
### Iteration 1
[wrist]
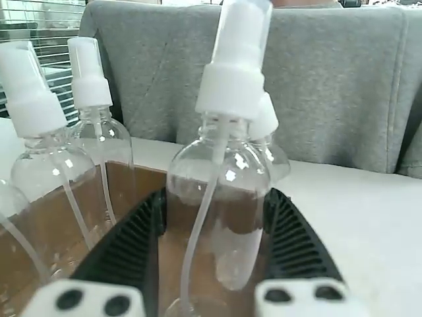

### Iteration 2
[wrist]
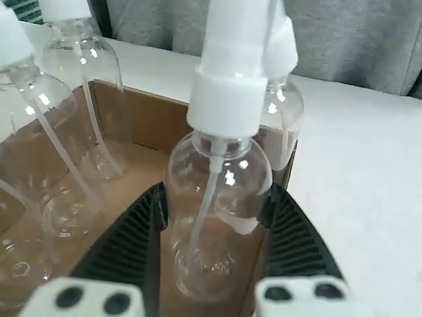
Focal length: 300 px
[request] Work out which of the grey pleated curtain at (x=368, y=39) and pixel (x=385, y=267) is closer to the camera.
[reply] pixel (x=385, y=267)
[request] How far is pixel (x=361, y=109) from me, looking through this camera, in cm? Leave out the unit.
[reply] 37.0
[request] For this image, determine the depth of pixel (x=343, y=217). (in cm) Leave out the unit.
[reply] 24.6
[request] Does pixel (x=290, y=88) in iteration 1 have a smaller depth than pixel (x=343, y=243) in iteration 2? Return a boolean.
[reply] false
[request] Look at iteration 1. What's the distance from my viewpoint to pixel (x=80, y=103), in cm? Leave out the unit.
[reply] 19.7
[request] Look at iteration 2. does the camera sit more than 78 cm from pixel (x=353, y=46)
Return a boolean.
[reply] false
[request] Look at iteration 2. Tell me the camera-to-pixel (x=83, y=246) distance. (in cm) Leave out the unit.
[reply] 21.7
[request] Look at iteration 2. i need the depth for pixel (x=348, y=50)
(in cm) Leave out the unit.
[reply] 35.8
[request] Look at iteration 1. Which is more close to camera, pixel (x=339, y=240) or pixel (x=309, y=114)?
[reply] pixel (x=339, y=240)
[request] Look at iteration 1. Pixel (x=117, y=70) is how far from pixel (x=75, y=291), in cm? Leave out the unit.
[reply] 43.4
